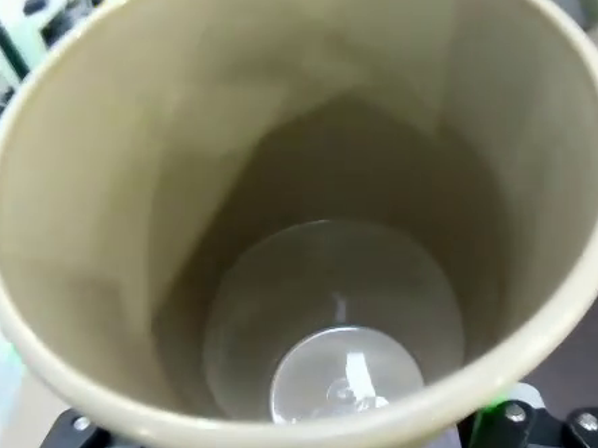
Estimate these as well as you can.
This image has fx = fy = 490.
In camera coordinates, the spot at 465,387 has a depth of 0.050 m.
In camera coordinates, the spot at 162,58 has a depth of 0.106 m.
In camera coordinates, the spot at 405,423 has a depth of 0.049 m.
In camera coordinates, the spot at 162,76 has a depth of 0.108 m.
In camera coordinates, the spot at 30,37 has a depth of 0.615 m.
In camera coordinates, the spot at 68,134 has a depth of 0.093 m.
